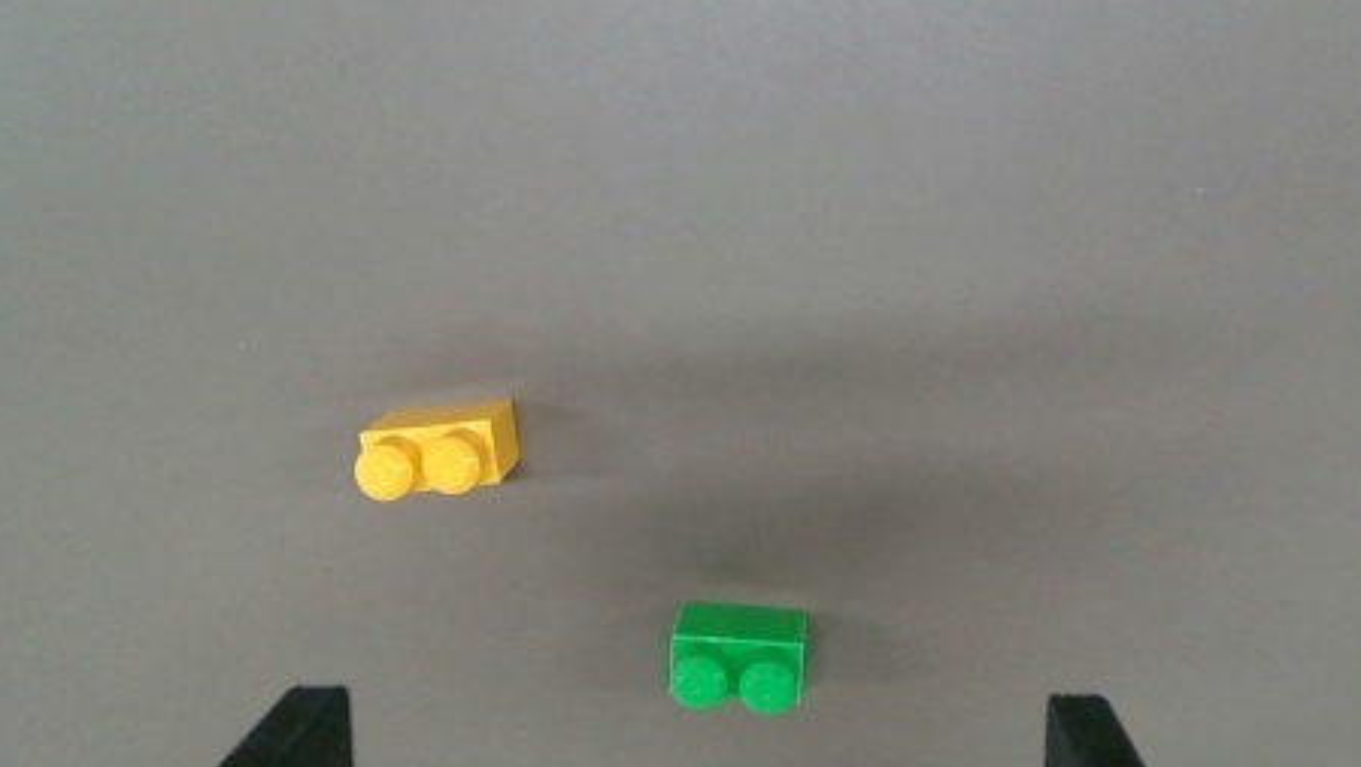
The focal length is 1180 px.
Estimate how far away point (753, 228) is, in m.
0.552
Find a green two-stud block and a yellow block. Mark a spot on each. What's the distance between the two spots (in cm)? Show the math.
Green two-stud block: pixel (741, 653), depth ≈ 54.5 cm
Yellow block: pixel (422, 450), depth ≈ 52.6 cm
Difference across the image ≈ 17.2 cm
Depth difference = 54.5 - 52.6 = 1.9 cm
Distance = sqrt(difference across the image^2 + depth difference^2) = sqrt(17.2^2 + 1.9^2) = 17.3 cm
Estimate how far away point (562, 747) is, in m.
0.598
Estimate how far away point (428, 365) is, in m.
0.567
